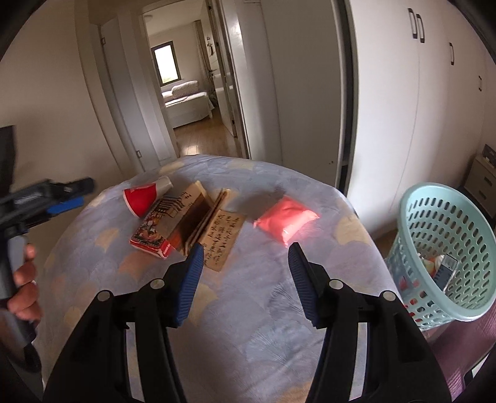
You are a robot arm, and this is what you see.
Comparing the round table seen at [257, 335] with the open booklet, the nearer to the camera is the round table.
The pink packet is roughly 5.1 centimeters across.
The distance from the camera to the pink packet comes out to 19.2 centimeters.
